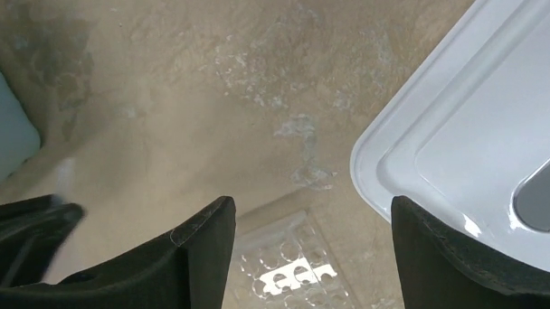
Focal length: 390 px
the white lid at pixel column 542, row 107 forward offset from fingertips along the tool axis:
8 centimeters
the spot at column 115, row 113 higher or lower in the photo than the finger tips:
Higher
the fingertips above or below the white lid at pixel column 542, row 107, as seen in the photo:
Below
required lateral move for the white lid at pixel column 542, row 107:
Right
